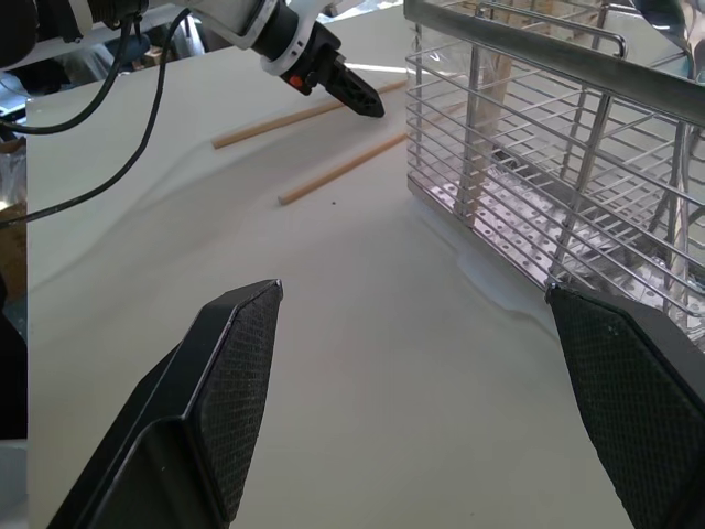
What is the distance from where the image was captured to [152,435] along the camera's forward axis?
0.056 m

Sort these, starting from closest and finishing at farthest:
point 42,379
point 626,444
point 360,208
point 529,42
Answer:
point 626,444, point 529,42, point 42,379, point 360,208

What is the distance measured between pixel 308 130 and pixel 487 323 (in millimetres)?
285

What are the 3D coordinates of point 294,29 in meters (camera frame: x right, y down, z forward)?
(-0.046, -0.204, 0.372)

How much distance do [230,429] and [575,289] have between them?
0.073m

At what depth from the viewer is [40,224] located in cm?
35.7

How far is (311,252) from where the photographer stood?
1.005 feet

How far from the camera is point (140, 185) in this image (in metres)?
0.389

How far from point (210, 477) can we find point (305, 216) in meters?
0.285

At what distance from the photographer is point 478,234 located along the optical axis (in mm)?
277

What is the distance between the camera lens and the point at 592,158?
0.173m

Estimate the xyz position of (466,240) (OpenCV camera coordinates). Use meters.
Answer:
(0.081, -0.017, 0.298)

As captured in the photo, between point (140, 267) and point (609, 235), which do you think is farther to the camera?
point (140, 267)

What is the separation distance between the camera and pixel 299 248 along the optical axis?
31.1 centimetres

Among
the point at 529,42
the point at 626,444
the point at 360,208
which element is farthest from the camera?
the point at 360,208

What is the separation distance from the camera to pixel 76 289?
0.299 m

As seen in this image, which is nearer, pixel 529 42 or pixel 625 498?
pixel 625 498

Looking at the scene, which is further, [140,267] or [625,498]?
[140,267]

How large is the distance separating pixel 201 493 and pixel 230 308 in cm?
2.9

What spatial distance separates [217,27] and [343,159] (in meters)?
0.148

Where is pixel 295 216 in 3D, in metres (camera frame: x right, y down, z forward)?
(-0.041, -0.038, 0.340)

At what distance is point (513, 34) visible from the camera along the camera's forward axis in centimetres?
17.4
